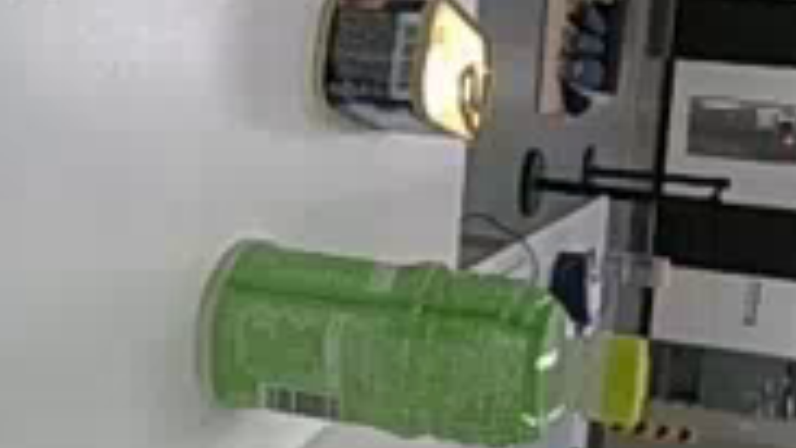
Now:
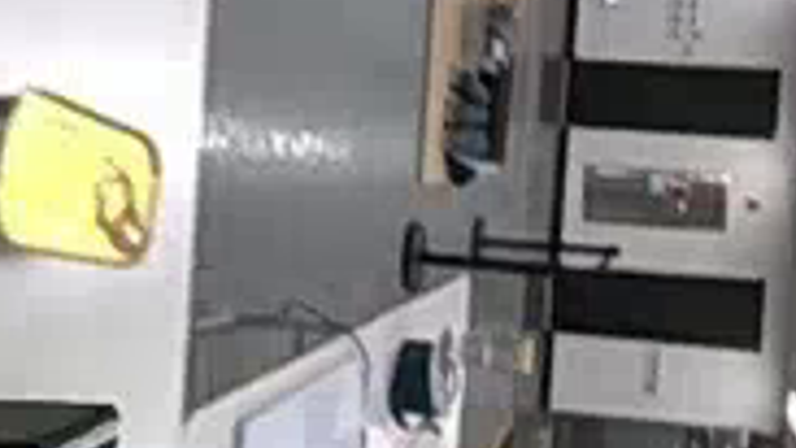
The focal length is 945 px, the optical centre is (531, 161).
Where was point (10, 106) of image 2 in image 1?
[427, 5]
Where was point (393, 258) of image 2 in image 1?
[514, 183]
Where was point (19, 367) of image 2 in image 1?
[377, 228]
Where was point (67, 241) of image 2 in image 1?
[447, 119]
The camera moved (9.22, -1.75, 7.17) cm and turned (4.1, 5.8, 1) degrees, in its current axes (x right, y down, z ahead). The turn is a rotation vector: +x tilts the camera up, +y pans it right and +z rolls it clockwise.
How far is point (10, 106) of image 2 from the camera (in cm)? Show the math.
In image 1: (427, 5)
Lens distortion: small
With the camera's turn undone = (427, 5) rotated by (-4.1, -5.8, -1) degrees = (328, 75)
Parallax in x = 328 − 10 = 318 px
Pixels from centre = 328 − 531 = -203 px
Depth = (focal length × move right − pixels from centre × move ahead) ÷ parallax = (945 × 9.22 − (-203) × 7.17) ÷ 318 = (8712.9 − (-1455.51)) ÷ 318 = 10168.41 ÷ 318 = 32.0 cm
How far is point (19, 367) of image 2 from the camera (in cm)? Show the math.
In image 1: (377, 228)
Lens distortion: small
With the camera's turn undone = (377, 228) rotated by (-4.1, -5.8, -1) degrees = (277, 302)
Parallax in x = 277 − 19 = 258 px
Pixels from centre = 277 − 531 = -254 px
Depth = (focal length × move right − pixels from centre × move ahead) ÷ parallax = (945 × 9.22 − (-254) × 7.17) ÷ 258 = (8712.9 − (-1821.18)) ÷ 258 = 10534.08 ÷ 258 = 40.8 cm
